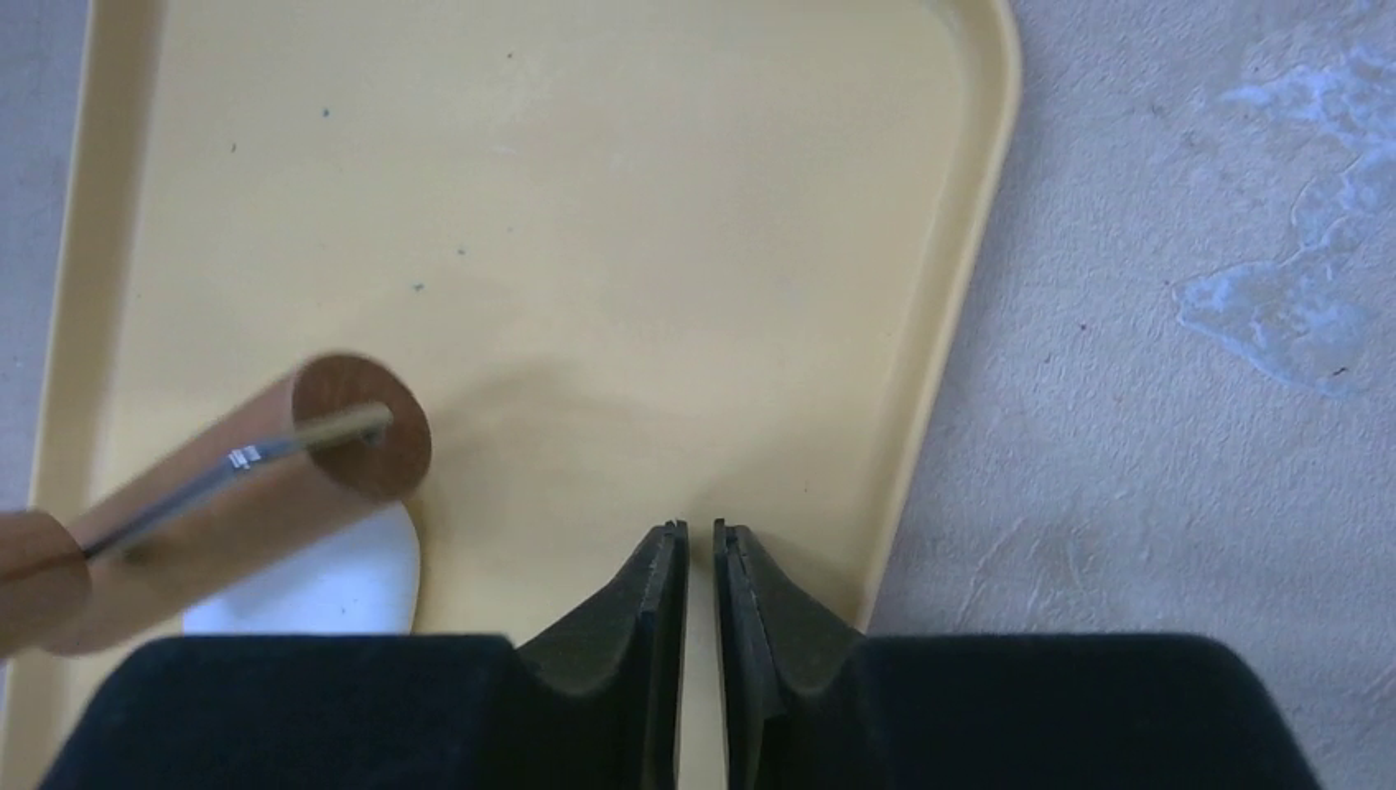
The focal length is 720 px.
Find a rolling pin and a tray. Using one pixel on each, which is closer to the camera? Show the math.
Rolling pin: pixel (316, 453), depth ≈ 11.5 cm
Tray: pixel (623, 206), depth ≈ 15.7 cm
Depths: 11.5 < 15.7
Closer to the camera: rolling pin
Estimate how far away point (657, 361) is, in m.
0.157
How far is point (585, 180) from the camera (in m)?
0.159
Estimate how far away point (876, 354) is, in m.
0.145
